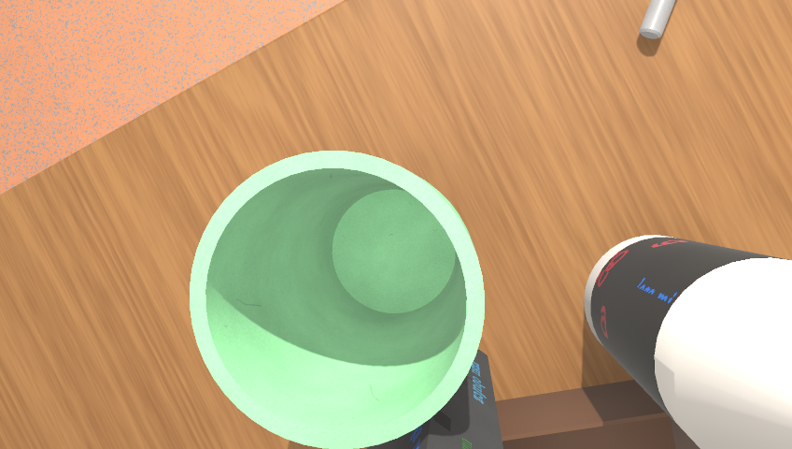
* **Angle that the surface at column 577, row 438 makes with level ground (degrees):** 0
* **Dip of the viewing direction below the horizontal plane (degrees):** 83
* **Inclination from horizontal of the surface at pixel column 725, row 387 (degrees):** 60
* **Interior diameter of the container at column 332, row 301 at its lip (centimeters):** 7.4
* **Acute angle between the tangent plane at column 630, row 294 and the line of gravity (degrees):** 0
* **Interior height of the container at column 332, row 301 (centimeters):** 14.3
